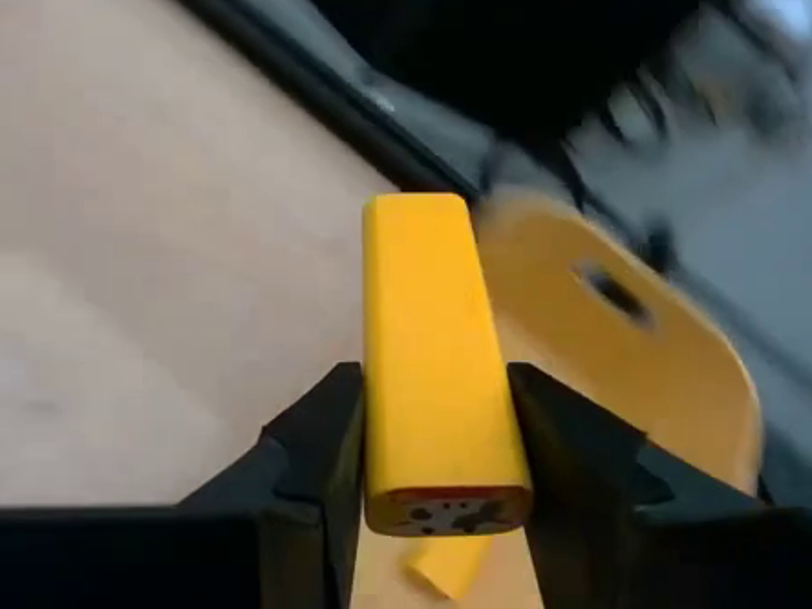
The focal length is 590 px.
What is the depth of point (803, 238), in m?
1.98
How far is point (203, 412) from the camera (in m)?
0.24
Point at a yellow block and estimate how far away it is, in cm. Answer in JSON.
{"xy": [447, 481], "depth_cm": 8.1}
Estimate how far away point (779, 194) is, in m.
2.04
